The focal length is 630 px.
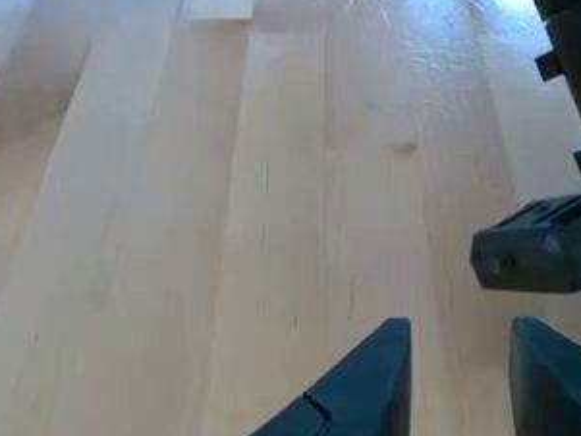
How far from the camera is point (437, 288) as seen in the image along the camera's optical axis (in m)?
0.265

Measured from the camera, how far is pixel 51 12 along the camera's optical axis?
1.375 ft

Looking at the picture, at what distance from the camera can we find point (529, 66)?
1.163ft

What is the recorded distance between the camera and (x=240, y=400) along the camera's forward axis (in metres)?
0.241

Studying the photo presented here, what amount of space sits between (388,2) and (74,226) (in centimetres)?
23.8

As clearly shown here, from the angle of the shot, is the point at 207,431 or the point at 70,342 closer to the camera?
the point at 207,431

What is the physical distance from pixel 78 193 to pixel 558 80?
266mm

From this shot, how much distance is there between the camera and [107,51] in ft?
1.277

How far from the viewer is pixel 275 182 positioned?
312 mm

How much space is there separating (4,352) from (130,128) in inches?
5.21

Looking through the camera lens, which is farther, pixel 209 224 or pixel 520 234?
pixel 209 224

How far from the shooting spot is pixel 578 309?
0.824 ft

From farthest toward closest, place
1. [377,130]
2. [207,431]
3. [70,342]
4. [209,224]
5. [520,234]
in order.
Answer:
[377,130] > [209,224] > [70,342] > [207,431] > [520,234]

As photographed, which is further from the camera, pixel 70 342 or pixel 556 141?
pixel 556 141

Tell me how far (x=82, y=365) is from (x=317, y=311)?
9.5 cm

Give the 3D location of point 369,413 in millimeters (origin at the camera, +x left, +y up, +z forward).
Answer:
(-9, -22, 69)

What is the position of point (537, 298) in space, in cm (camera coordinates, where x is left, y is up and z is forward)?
(-10.6, -3.5, 25.7)

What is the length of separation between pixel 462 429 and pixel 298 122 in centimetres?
18.3

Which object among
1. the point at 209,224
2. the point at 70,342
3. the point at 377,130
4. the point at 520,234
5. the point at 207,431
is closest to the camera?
the point at 520,234

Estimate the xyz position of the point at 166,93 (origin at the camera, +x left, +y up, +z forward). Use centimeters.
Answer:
(6.6, 6.9, 36.1)

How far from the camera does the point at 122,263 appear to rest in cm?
28.9

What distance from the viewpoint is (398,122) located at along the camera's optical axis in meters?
0.333

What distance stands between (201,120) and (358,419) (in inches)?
11.47
